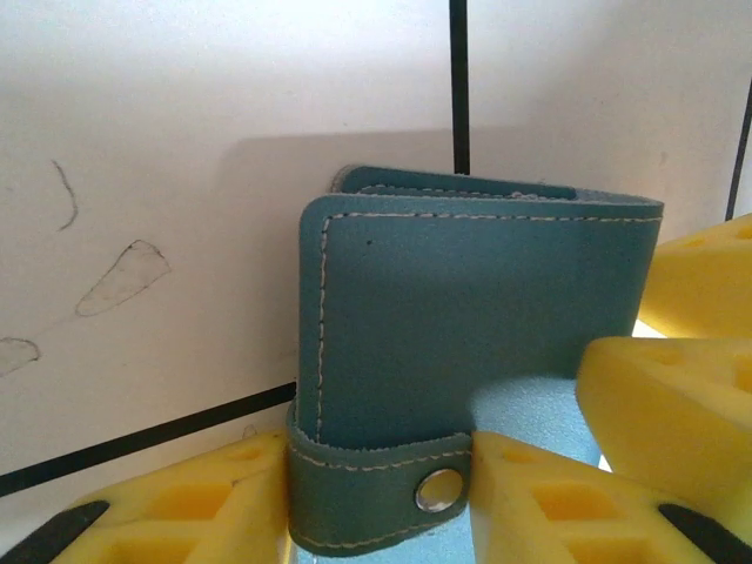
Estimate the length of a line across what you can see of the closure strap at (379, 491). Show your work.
Physical size ≈ 3.4 cm
Edge pixels: (290, 478), (465, 505)
Apparent size = √((465 - 290)² + (505 - 478)²) = 177 px
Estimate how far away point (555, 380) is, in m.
0.09
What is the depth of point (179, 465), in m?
0.07
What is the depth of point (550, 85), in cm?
9.9
